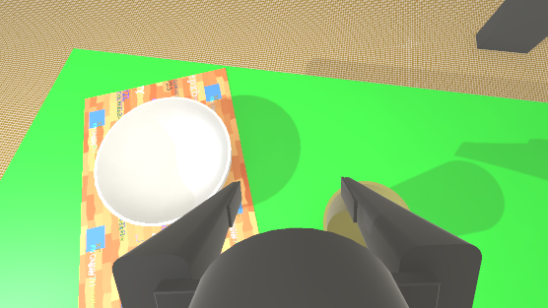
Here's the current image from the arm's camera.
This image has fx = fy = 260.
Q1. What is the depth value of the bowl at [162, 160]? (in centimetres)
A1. 37.1

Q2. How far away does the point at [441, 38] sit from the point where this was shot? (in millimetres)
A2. 1160

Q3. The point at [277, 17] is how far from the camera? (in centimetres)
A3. 127.1

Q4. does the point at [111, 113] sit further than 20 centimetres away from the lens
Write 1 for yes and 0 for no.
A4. 1

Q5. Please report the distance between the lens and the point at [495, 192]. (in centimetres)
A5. 32.8

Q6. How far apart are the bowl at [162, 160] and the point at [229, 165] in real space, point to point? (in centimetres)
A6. 12.7

